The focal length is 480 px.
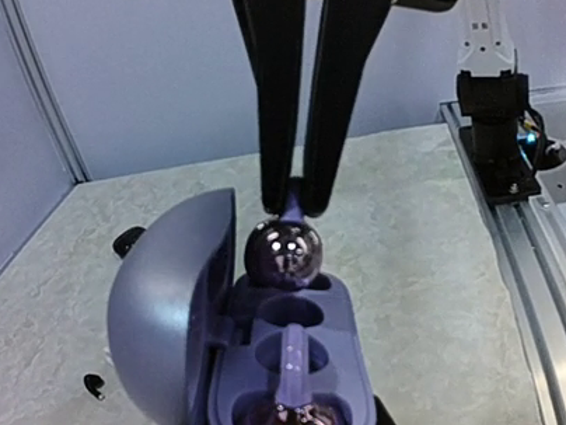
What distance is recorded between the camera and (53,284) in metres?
0.613

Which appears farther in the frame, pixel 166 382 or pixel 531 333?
pixel 531 333

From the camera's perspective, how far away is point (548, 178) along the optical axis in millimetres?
527

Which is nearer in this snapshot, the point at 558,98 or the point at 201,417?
the point at 201,417

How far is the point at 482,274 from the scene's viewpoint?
437 millimetres

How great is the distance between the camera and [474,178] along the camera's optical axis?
575mm

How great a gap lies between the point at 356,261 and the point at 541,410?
9.98 inches

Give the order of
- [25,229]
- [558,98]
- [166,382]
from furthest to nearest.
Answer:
[25,229]
[558,98]
[166,382]

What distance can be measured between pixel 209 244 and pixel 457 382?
0.335 meters

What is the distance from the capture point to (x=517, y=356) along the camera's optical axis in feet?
1.141

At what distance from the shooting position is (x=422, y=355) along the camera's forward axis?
0.382 metres

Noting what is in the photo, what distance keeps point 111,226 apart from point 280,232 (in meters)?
0.674

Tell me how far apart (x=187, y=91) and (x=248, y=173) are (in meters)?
0.211

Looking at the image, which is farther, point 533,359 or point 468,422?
point 533,359

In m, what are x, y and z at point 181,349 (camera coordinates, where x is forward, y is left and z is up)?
(0.062, 0.014, -0.019)

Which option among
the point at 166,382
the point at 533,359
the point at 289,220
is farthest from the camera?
the point at 533,359

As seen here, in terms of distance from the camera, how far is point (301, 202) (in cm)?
9.7

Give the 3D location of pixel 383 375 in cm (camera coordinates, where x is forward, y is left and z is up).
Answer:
(37.7, -8.3, -13.6)

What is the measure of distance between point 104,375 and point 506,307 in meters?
0.395

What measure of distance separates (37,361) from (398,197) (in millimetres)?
480

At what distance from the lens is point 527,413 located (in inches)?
11.98

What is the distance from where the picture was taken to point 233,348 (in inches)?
3.30

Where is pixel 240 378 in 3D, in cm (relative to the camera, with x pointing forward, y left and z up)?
(7.6, 0.7, -2.8)
